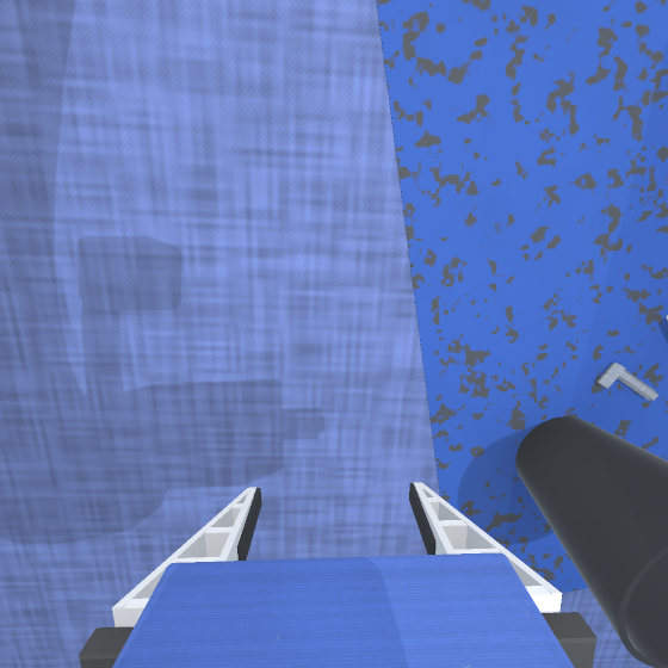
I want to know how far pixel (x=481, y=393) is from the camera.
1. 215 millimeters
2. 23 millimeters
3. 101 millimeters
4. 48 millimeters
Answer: 1
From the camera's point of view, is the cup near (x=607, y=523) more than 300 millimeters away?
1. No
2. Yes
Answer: 1
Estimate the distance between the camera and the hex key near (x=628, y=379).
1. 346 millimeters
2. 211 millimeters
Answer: 2
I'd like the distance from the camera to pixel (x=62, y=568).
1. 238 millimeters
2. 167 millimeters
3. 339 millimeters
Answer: 1
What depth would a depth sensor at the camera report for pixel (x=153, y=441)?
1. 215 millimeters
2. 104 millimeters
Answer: 1
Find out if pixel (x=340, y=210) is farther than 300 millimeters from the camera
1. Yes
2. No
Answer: 2
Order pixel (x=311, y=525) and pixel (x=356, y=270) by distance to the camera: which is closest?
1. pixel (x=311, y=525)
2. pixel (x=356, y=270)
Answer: 2
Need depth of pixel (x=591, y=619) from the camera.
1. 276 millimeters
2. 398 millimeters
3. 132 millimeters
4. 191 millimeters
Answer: 1
